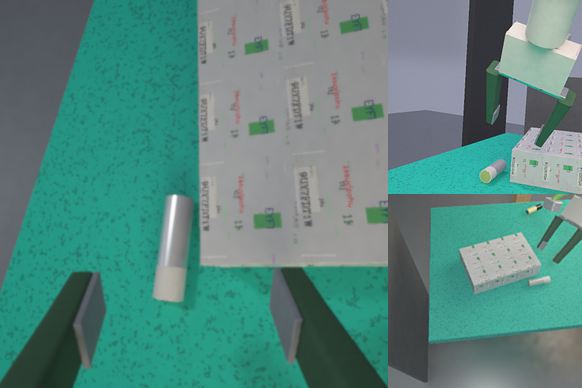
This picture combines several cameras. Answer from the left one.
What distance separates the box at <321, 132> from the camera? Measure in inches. The box at <321, 132> sits about 6.4 in away.
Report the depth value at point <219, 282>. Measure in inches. Roughly 8.5 in from the viewpoint.
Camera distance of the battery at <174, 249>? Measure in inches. The camera is 8.3 in from the battery at <174, 249>.
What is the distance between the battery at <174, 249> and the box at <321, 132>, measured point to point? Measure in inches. I'd say 4.5 in.
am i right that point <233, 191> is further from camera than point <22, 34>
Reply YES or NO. NO
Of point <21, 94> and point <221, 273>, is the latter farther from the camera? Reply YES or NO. NO
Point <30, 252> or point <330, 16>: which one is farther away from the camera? I'd go with point <30, 252>.
